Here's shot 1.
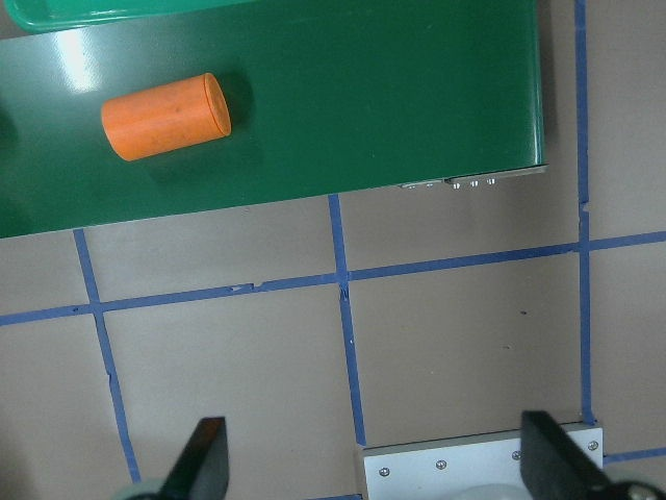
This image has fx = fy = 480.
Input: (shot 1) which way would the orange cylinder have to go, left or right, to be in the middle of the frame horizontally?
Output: right
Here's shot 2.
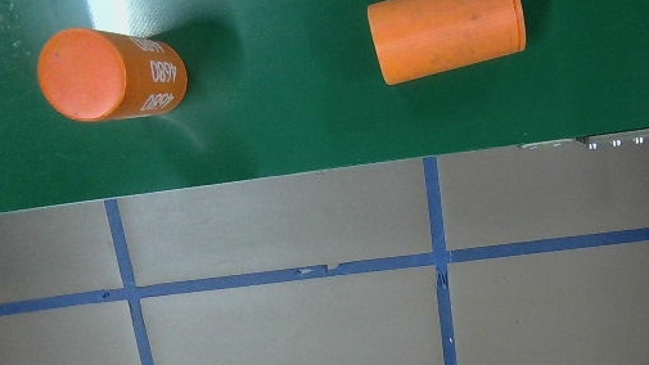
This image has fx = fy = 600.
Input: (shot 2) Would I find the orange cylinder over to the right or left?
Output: left
